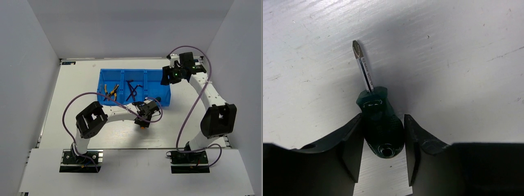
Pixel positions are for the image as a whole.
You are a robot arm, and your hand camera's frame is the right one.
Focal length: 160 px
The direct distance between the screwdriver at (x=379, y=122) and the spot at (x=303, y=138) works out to 9 centimetres.
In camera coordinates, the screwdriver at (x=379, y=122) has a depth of 12 centimetres.
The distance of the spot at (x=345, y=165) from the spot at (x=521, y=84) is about 16 centimetres.
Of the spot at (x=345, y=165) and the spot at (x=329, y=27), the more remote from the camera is the spot at (x=329, y=27).
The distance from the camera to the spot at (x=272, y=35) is 11 centimetres.
